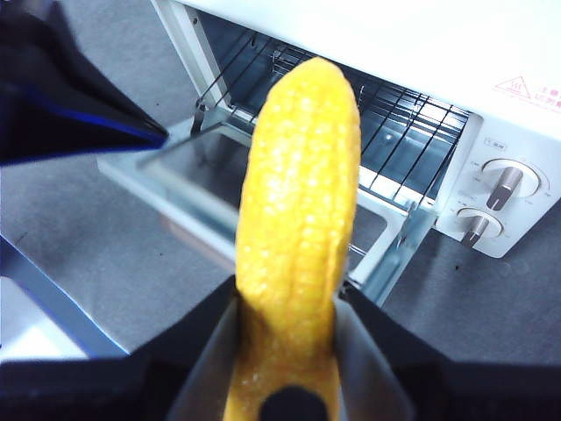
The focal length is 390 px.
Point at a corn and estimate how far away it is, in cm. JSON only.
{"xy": [299, 196], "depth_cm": 10.5}
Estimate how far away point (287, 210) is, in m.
0.106
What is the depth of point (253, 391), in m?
0.115
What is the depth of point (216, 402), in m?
0.099
